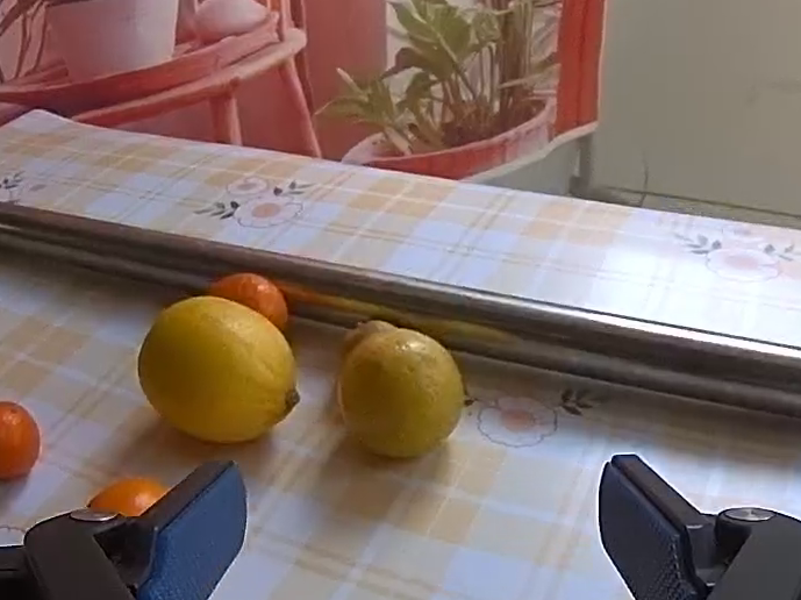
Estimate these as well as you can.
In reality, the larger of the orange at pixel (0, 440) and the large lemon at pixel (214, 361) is the large lemon.
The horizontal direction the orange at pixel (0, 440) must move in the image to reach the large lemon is right.
